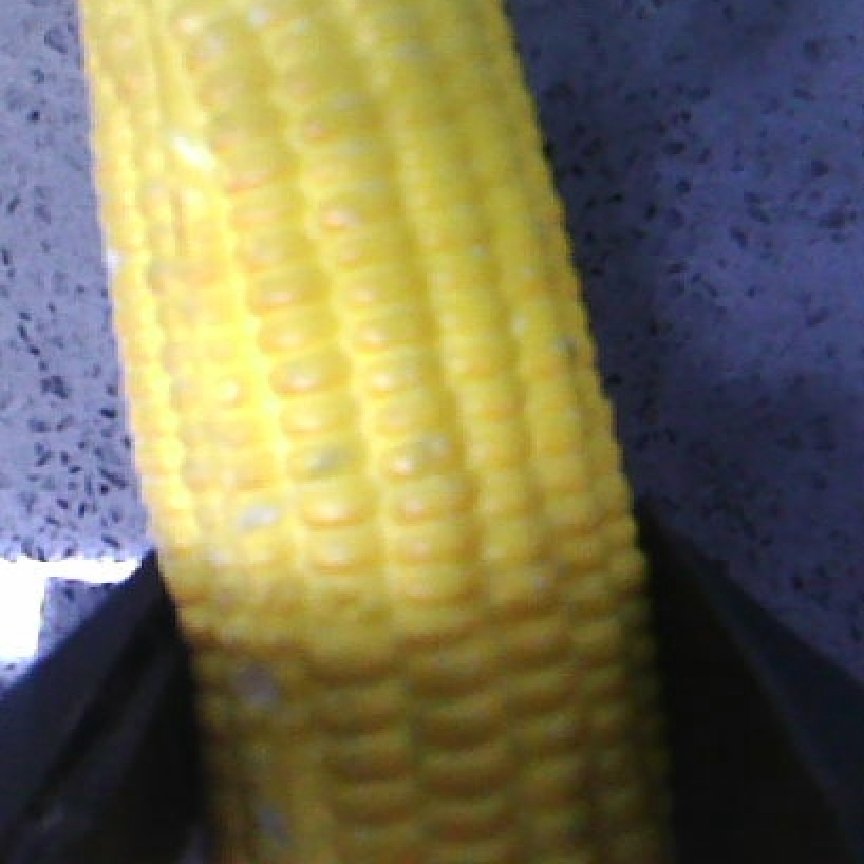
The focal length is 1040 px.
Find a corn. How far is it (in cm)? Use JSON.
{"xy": [379, 461], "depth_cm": 8.3}
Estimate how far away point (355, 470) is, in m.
0.08
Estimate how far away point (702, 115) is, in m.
0.14
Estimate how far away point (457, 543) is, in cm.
8.4
